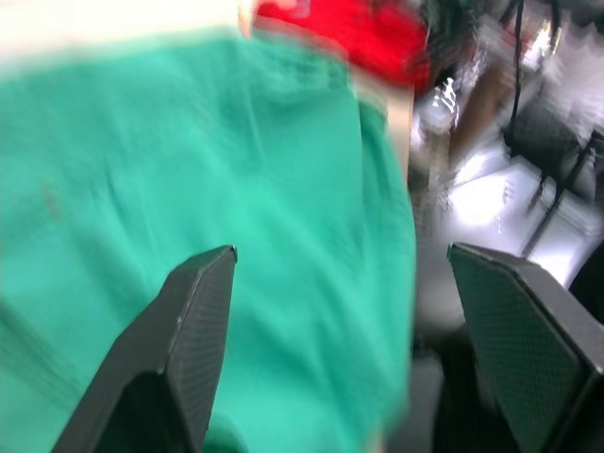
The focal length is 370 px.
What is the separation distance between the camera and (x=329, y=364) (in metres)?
0.18

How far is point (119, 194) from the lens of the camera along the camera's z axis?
20.6cm

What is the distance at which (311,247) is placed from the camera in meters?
0.23

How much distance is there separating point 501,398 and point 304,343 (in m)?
0.11

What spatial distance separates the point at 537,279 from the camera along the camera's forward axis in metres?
0.07

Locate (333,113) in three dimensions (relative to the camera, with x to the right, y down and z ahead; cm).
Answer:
(2.6, -9.2, 30.5)

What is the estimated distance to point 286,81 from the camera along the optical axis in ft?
1.00

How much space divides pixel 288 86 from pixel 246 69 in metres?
0.04

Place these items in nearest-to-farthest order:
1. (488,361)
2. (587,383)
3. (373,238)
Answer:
(587,383) < (488,361) < (373,238)

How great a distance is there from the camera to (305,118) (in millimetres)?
298

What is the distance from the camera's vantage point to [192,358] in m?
0.07

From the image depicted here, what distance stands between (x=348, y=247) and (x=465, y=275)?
0.15 metres

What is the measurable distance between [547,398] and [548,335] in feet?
0.04

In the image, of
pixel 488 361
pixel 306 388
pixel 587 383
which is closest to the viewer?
pixel 587 383

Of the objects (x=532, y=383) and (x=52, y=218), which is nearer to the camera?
(x=532, y=383)

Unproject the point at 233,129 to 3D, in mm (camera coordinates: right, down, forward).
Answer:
(-50, -72, 276)

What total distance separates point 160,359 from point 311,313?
0.14 metres

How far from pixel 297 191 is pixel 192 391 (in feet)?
0.67

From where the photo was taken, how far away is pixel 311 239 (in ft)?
0.77

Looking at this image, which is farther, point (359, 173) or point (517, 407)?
point (359, 173)

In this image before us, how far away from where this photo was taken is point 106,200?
20.0 centimetres

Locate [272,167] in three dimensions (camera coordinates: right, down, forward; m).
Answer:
(-0.021, -0.043, 0.269)

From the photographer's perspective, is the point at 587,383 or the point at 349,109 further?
the point at 349,109
